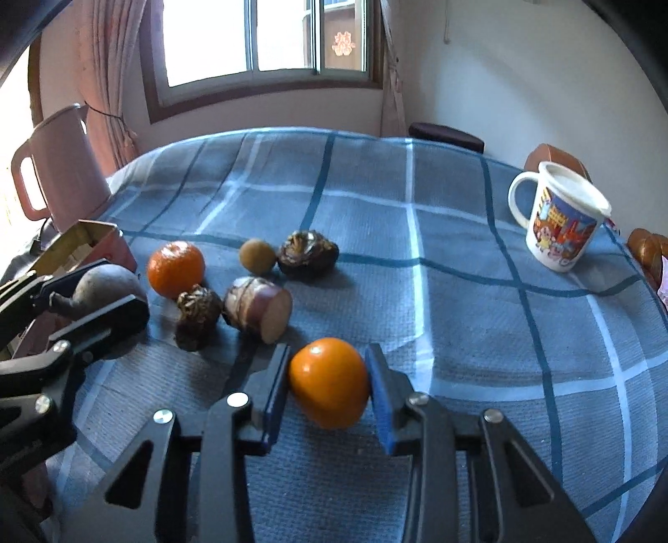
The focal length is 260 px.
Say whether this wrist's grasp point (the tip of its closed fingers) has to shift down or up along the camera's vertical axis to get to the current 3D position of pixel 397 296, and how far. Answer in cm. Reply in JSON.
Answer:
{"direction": "up", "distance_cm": 2.9}

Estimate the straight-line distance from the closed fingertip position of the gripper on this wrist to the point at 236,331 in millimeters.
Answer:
64

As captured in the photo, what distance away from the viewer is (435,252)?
205 millimetres

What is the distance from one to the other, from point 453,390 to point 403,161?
26.3cm

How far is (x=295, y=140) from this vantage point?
11.94 inches

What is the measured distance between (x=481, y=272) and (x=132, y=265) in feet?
1.070

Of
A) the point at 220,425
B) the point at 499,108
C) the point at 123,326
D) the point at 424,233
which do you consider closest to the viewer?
the point at 220,425

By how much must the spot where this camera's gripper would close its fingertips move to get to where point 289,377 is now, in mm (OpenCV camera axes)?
(-17, 2, -27)

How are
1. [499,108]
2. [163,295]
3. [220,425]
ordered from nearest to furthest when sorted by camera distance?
[220,425] < [163,295] < [499,108]

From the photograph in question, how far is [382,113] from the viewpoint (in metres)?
1.900

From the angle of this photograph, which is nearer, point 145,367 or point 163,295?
point 145,367

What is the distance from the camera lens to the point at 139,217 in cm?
27.7

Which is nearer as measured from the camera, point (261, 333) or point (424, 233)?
point (261, 333)

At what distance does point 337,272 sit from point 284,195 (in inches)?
5.27

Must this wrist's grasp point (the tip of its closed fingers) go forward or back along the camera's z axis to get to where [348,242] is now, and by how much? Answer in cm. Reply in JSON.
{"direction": "forward", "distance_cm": 8.9}

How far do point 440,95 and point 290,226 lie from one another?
8.003 feet

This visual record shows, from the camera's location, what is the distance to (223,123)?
1.041 meters

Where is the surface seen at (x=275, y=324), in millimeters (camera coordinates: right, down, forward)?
(-29, 22, 143)

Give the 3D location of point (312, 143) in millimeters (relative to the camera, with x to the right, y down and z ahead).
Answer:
(-17, -188, 299)

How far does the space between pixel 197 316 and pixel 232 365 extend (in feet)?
0.117

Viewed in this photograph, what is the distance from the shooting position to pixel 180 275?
16.1 centimetres

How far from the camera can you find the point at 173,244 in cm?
17.2

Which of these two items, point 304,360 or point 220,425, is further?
point 304,360

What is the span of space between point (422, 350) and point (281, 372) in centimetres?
8.5

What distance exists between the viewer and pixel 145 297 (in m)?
0.107

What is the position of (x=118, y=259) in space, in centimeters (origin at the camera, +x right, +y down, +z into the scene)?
(-19.4, -2.5, 18.0)

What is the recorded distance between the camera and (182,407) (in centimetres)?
11.8
